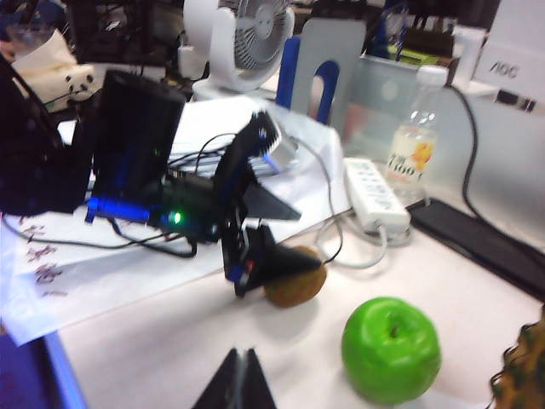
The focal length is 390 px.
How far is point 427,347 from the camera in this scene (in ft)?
0.971

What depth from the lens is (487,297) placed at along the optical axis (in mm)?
452

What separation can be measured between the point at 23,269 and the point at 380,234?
0.422 metres

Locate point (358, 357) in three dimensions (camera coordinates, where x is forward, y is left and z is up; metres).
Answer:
(0.302, -0.063, -0.120)

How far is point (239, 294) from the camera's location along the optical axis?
1.122ft

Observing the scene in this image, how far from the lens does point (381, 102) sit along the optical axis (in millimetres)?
733

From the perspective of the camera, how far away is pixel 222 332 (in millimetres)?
370

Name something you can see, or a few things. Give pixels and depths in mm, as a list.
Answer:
- desk fan (256,38): 818 mm
- drink bottle (413,145): 583 mm

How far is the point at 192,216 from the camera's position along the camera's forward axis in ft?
1.081

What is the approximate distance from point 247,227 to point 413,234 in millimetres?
319

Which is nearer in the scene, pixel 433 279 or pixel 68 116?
pixel 433 279

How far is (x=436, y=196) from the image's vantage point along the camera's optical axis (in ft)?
2.158

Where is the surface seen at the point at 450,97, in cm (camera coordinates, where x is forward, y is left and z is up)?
(62.1, -27.5, 16.9)

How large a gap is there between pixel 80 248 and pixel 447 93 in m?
0.571

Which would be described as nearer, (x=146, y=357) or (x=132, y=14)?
(x=146, y=357)

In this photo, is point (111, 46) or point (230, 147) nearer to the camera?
point (230, 147)

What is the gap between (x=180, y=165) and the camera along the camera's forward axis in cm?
51.5

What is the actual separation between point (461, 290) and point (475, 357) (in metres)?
0.099
